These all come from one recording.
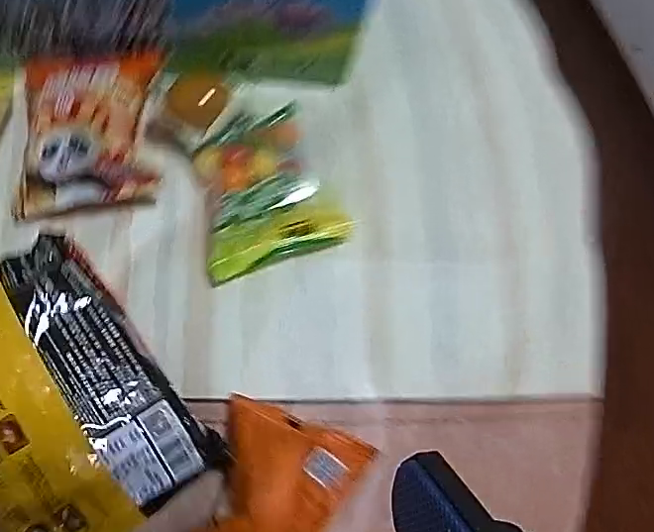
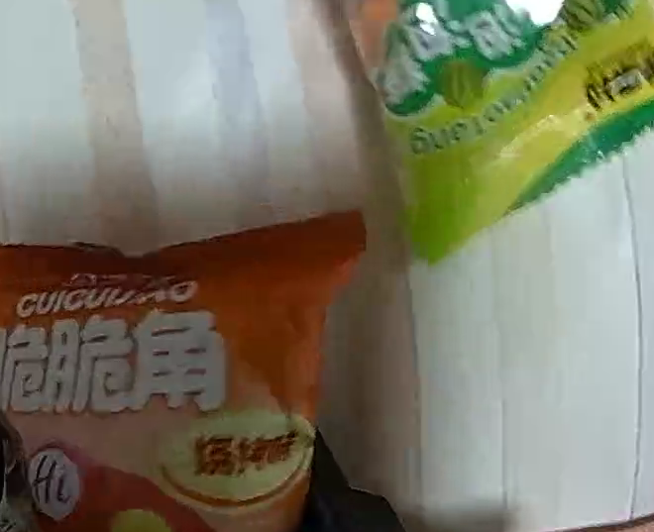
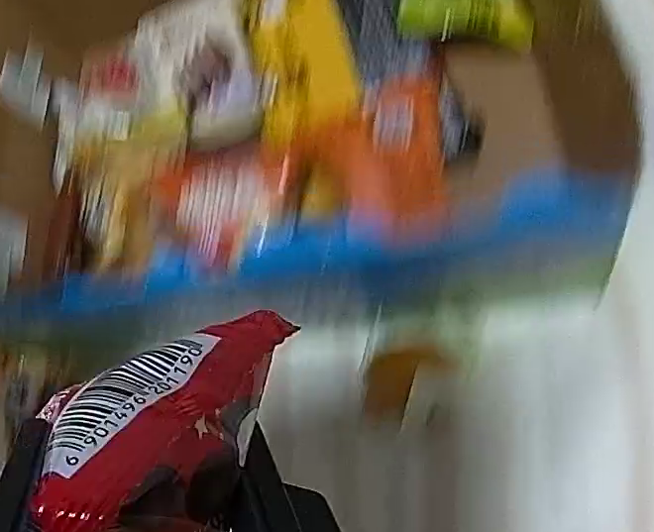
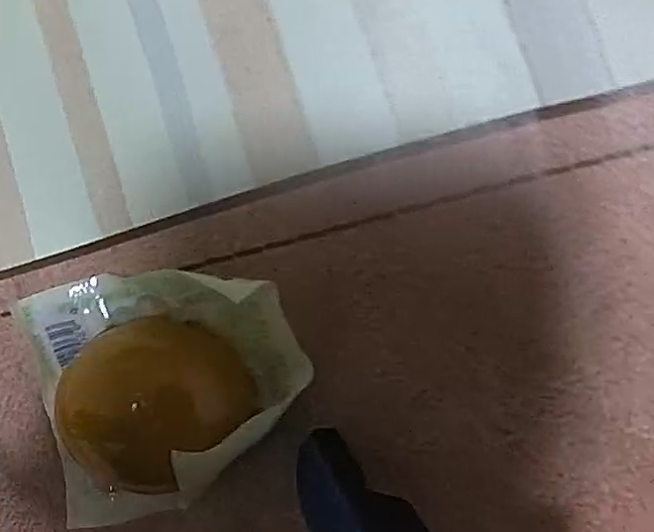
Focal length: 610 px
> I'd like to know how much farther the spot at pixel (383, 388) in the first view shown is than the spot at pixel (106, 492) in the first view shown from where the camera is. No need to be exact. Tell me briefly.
Depth difference is 5 centimeters.
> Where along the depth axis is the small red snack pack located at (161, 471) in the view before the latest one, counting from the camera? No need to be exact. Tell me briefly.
It's 9 centimeters away.
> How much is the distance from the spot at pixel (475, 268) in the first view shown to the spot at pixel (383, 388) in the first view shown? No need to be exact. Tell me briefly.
The distance is about 9 centimeters.
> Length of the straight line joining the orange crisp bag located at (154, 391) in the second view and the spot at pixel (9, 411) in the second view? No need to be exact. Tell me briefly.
Roughly 3 centimeters in a straight line.
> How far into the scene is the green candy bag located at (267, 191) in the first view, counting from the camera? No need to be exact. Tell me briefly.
About 35 centimeters from the camera.
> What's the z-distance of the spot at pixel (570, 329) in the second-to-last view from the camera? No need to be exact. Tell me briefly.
Approximately 27 centimeters.
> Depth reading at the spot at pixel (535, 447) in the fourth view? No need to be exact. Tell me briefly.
Around 13 centimeters.
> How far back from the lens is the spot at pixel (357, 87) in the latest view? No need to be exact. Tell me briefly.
It's about 13 centimeters away.
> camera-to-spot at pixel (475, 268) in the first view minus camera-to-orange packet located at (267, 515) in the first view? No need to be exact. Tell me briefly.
6 centimeters.
